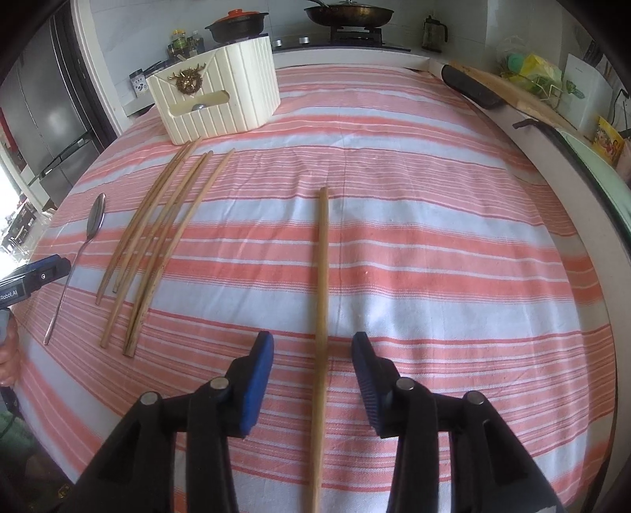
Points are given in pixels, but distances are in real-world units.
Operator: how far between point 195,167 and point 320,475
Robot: 11.7 inches.
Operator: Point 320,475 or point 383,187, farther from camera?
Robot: Point 383,187.
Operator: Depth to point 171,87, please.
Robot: 8.0 inches.
